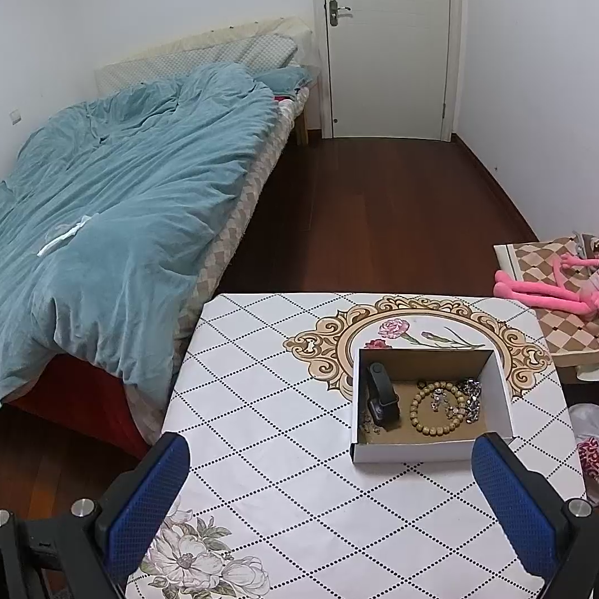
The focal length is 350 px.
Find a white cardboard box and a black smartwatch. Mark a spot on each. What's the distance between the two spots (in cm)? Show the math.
White cardboard box: at (415, 451), depth ≈ 34.5 cm
Black smartwatch: at (381, 396), depth ≈ 39.1 cm
Difference across the image ≈ 6.1 cm
Depth difference = 39.1 - 34.5 = 4.6 cm
Distance = sqrt(difference across the image^2 + depth difference^2) = sqrt(6.1^2 + 4.6^2) = 7.6 cm
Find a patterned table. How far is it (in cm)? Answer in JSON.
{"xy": [281, 458], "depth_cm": 39.7}
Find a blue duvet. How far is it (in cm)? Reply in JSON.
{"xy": [91, 234], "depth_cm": 43.0}
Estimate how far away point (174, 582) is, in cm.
29.4
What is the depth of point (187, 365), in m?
0.49
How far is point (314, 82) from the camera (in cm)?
169.2
